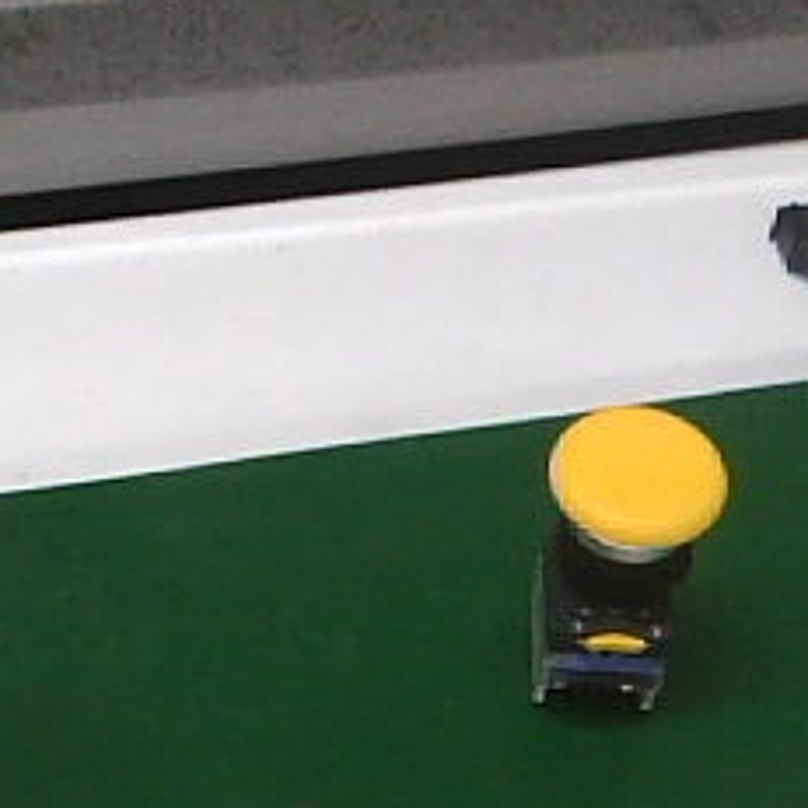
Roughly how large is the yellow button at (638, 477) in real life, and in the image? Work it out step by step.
Physical size ~ 3.7 cm
Edge pixels: (550, 477), (725, 477)
Size in the image = 725 - 550 = 175 px
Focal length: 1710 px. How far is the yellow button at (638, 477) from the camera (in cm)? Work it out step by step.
Depth = focal length * physical size / size in the image = 1710 * 3.7 / 175 = 36.2 cm
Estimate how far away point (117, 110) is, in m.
0.59
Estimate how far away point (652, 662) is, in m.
0.40
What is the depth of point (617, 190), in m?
0.64
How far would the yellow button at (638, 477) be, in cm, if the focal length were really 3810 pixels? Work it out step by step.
Depth = focal length * physical size / size in the image = 3810 * 3.7 / 175 = 80.6 cm
